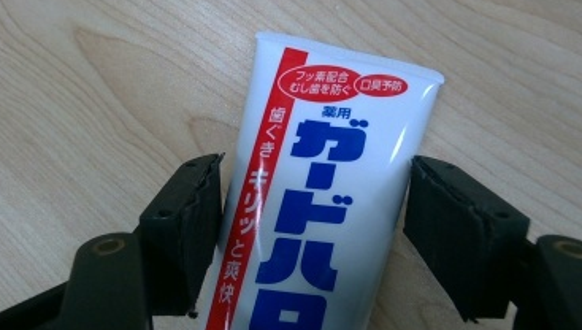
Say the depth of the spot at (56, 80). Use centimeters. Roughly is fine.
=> Roughly 12cm from the viewpoint.
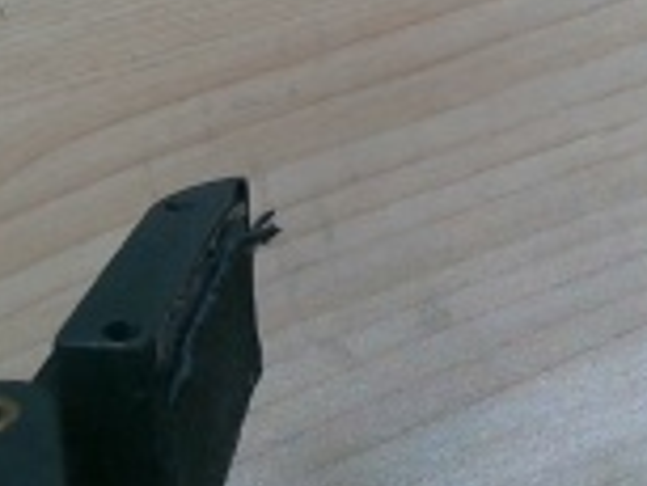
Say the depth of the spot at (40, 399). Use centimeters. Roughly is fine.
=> Roughly 7cm from the viewpoint.
